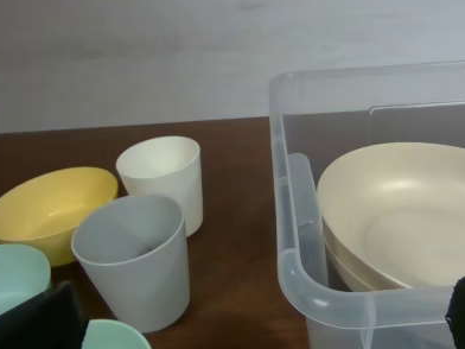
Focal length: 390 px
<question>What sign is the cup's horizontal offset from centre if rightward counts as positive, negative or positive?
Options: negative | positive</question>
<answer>negative</answer>
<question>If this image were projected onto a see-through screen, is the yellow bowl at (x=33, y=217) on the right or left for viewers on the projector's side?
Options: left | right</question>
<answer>left</answer>
